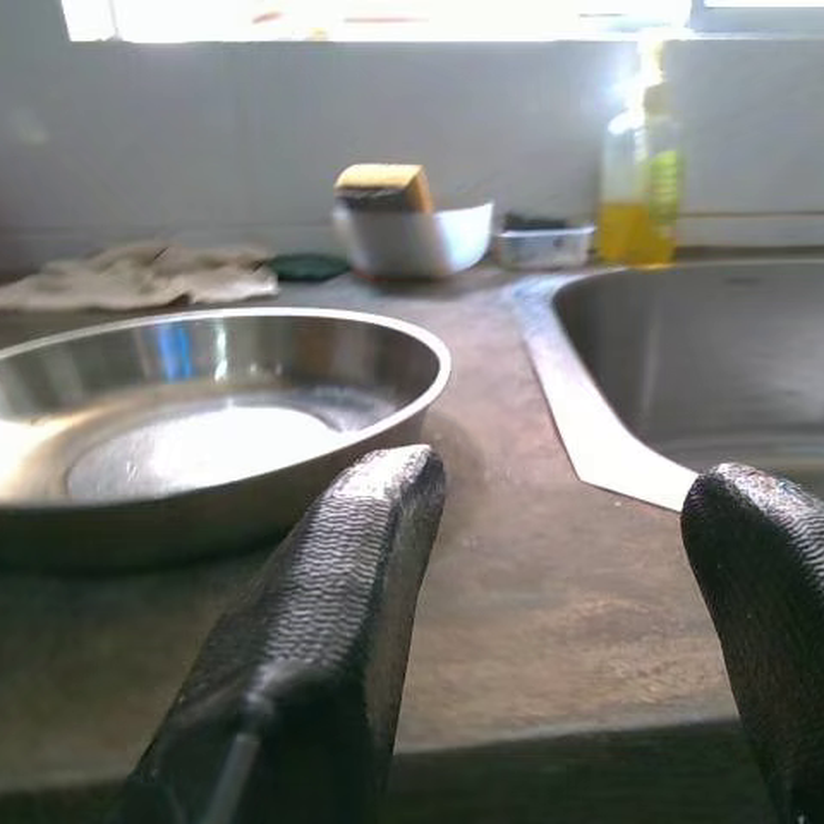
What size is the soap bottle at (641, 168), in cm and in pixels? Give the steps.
Physical size ≈ 18.3 cm
Opposite edges: (636, 263), (650, 40)
Apparent size = sqrt((650 - 636)^2 + (263 - 40)^2) = 223 px
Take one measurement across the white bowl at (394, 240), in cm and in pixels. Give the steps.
Physical size ≈ 12.0 cm
Opposite edges: (342, 241), (488, 240)
Apparent size = sqrt((488 - 342)^2 + (241 - 240)^2) = 146 px
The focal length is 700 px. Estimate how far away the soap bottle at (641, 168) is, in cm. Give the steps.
Depth = focal length * physical size / apparent size = 700 * 18.3 / 223 = 57.4 cm
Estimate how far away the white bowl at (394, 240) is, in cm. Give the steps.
Depth = focal length * physical size / apparent size = 700 * 12.0 / 146 = 57.5 cm
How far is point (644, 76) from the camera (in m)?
0.59
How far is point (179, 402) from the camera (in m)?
0.31
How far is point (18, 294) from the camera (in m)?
0.54
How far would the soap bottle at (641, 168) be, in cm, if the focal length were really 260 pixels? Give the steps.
Depth = focal length * physical size / apparent size = 260 * 18.3 / 223 = 21.3 cm
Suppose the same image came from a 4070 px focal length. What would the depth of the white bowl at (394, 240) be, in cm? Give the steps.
Depth = focal length * physical size / apparent size = 4070 * 12.0 / 146 = 334.5 cm
